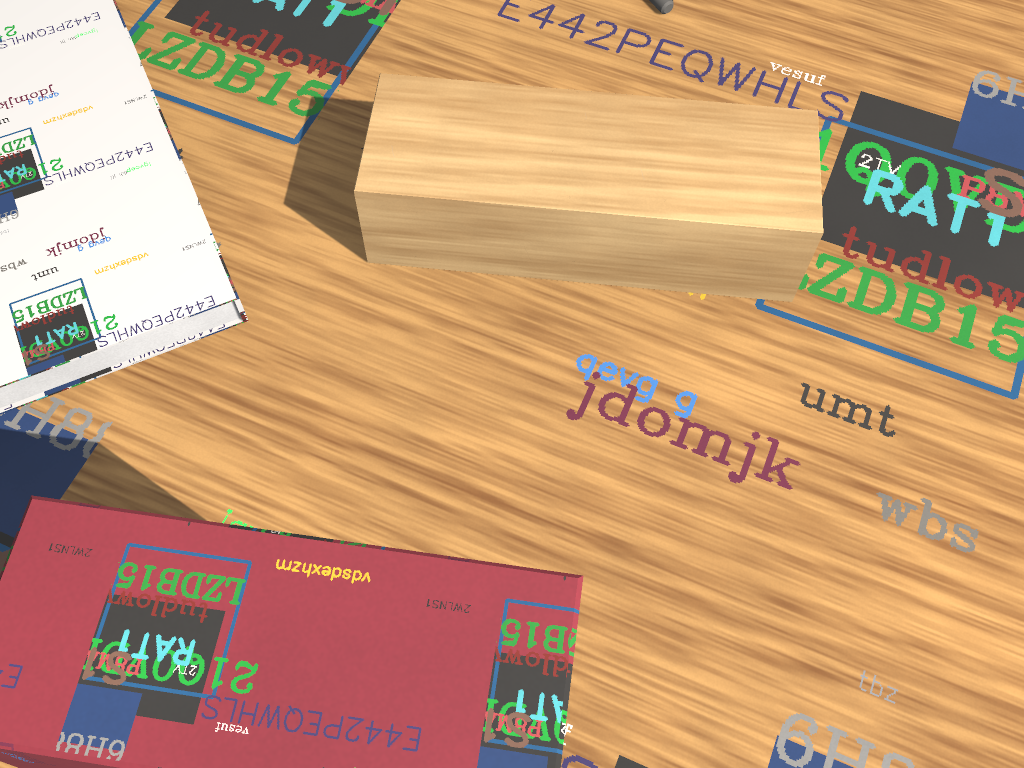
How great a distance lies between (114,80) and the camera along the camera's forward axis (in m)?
0.434

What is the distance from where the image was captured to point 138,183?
408 millimetres

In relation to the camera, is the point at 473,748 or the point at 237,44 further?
the point at 237,44

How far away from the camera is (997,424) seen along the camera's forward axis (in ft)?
1.250

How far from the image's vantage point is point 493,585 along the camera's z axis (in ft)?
0.517

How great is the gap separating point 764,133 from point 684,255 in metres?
0.054

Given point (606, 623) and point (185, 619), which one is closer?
point (185, 619)

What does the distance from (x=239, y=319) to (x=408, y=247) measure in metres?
0.070

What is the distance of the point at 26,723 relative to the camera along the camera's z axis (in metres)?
0.148

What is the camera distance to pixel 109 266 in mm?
390

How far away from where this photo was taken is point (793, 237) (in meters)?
0.369

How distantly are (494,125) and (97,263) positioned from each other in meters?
0.157

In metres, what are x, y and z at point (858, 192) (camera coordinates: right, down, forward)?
(0.143, -0.079, 0.431)

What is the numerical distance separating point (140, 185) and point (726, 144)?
0.742 ft

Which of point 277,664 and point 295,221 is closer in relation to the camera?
point 277,664

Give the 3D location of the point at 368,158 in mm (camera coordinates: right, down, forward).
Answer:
(-52, -82, 379)

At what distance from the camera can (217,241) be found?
1.365ft
